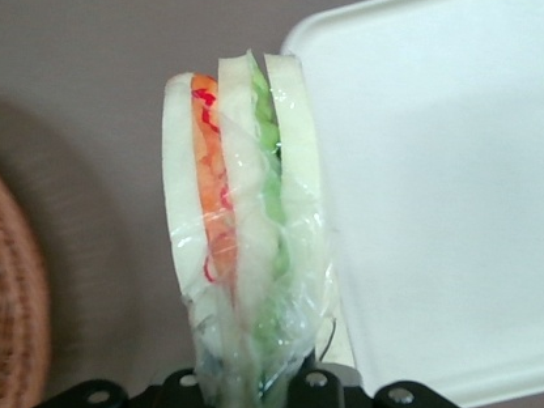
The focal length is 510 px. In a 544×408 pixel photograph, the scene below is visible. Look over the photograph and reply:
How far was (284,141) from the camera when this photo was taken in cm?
13.8

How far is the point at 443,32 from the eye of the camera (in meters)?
0.312

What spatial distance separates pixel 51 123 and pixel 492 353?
33.0 centimetres

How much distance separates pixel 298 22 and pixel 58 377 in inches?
11.45

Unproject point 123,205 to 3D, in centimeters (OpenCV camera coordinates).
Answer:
(-9.9, 0.1, 34.9)

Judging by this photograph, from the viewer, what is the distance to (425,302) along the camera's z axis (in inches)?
12.88

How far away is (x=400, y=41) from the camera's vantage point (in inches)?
12.43

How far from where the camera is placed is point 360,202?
32.7 centimetres

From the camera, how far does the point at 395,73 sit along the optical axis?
318 millimetres

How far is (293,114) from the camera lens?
14.2 centimetres

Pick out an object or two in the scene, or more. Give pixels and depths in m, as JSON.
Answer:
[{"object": "sandwich", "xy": [242, 249], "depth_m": 0.130}]

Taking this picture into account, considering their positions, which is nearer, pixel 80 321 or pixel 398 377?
pixel 398 377

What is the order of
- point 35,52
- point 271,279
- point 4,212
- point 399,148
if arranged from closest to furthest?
1. point 271,279
2. point 4,212
3. point 399,148
4. point 35,52

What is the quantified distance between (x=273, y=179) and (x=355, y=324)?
0.731 ft

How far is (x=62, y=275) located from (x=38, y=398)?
0.081m

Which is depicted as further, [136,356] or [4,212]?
[136,356]

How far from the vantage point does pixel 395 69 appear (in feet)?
1.042

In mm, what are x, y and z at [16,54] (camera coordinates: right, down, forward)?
(-173, -102, 349)
